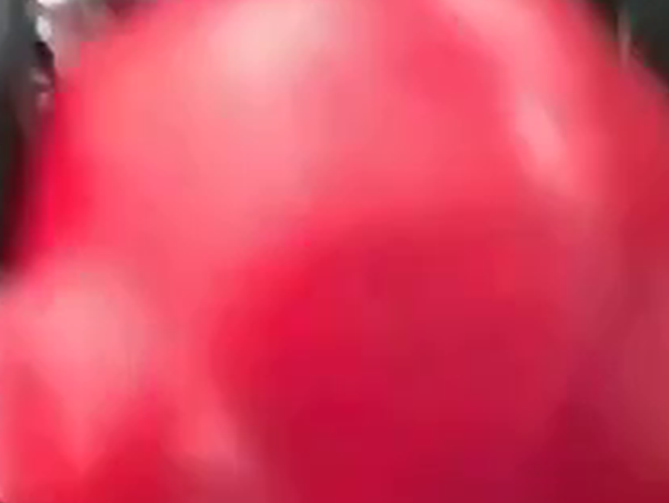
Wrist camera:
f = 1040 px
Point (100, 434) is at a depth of 3 in.
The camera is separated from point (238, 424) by 3 in.
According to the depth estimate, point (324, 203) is 3 in from the camera.
